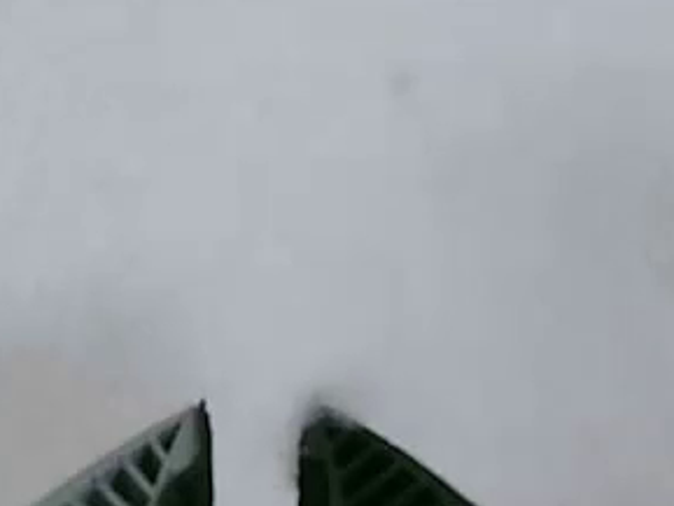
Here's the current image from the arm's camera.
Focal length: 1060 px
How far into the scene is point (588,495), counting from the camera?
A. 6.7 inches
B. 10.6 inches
A
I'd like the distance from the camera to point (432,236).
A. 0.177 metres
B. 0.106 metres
A
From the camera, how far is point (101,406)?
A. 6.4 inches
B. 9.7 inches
A
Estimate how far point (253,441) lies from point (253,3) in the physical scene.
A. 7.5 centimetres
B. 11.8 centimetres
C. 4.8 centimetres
A
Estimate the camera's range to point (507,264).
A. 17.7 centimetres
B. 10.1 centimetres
A
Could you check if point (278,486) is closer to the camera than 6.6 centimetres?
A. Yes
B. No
B
